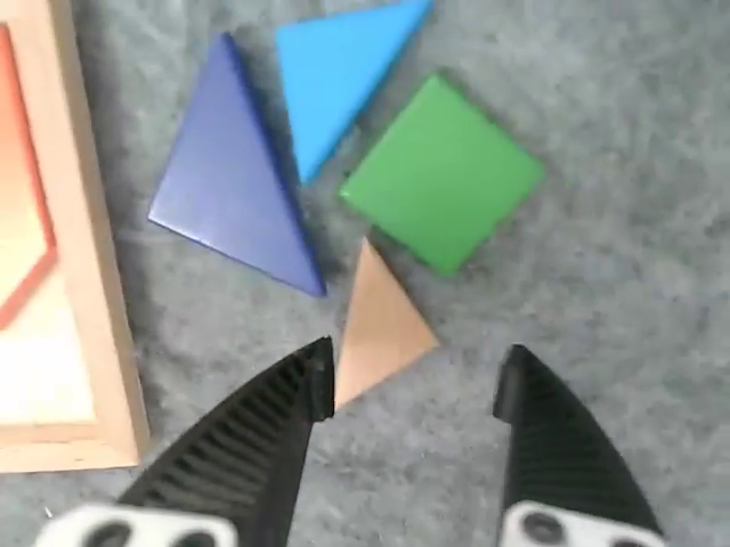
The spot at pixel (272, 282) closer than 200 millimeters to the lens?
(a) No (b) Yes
b
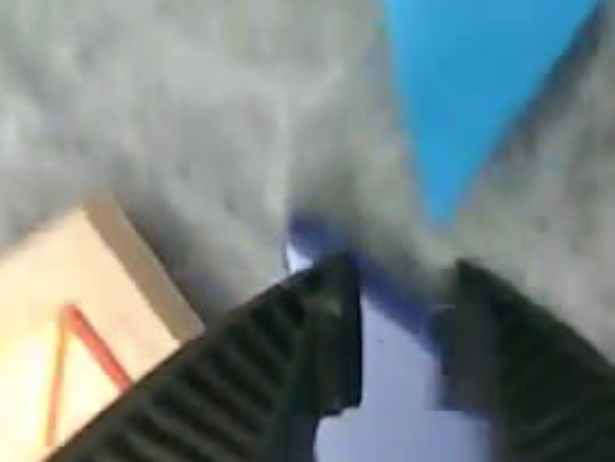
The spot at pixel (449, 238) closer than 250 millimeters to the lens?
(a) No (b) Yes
b
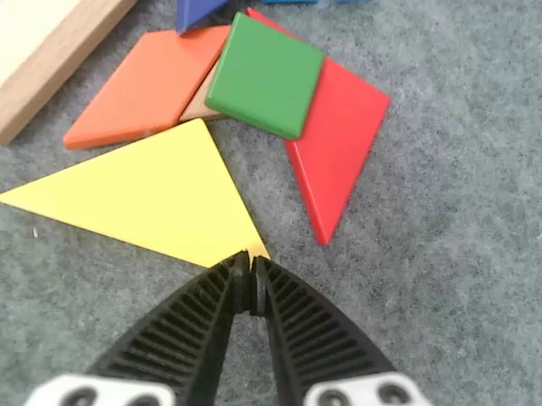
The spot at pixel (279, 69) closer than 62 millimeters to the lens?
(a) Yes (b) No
b
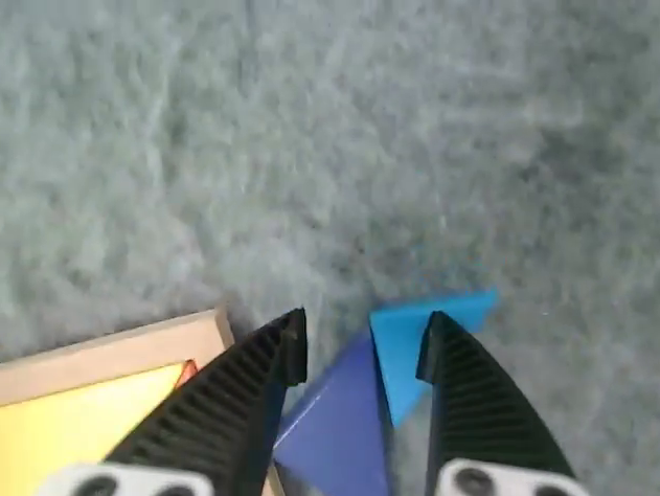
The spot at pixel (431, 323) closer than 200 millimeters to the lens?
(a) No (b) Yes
b
